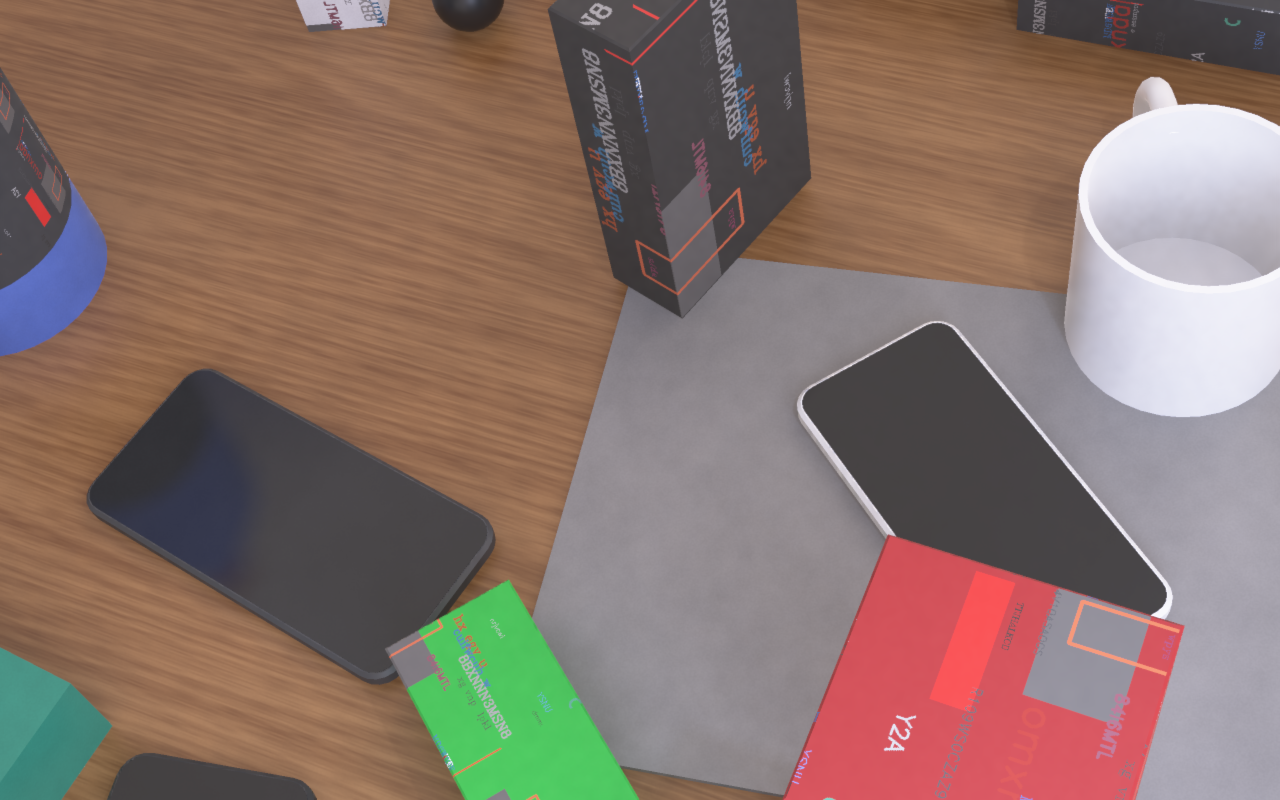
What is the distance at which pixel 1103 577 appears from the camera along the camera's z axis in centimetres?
64.1

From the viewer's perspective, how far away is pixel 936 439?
2.232 feet

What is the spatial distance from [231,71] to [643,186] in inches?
10.88

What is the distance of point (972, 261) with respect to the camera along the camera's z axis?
735mm

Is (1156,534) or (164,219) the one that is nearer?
(1156,534)

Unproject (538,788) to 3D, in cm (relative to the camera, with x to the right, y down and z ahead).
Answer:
(-3.4, 12.9, 59.5)

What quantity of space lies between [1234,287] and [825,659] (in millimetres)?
193

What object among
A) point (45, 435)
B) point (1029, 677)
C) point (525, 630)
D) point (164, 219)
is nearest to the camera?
point (1029, 677)

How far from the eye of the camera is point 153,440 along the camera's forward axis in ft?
2.40

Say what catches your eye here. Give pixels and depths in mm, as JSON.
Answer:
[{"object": "phone", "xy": [291, 522], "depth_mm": 702}]

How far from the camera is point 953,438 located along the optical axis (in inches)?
26.75

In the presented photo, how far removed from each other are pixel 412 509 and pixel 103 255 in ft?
0.68

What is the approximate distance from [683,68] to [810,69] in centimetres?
18.0

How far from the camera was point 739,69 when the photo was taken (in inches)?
26.34

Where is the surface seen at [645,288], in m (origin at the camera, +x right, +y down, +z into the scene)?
(0.002, -0.046, 0.738)

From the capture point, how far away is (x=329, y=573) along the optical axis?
687 millimetres

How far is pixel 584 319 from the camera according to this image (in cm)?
74.6

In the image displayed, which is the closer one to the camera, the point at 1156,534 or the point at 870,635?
the point at 870,635
